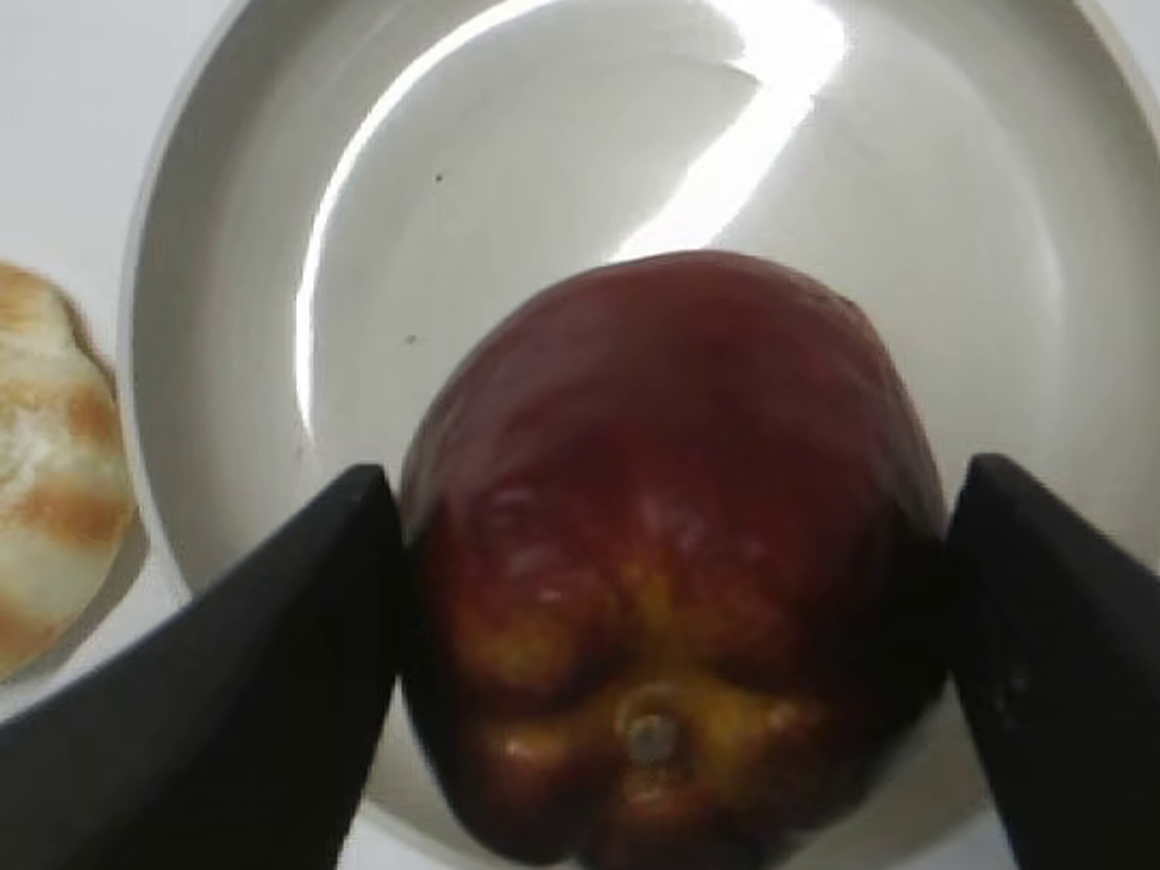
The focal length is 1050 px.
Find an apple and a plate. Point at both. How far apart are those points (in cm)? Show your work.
Apple: at (673, 542), depth: about 9.4 cm
Plate: at (1032, 220), depth: about 20.6 cm
Gap across the image: about 7.9 cm
Depth gap = 20.6 - 9.4 = 11.2 cm
Total distance = sqrt(gap across the image^2 + depth gap^2) = sqrt(7.9^2 + 11.2^2) = 13.7 cm
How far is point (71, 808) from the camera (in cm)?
6.3
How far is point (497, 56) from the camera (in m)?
0.23
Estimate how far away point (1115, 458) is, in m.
0.19
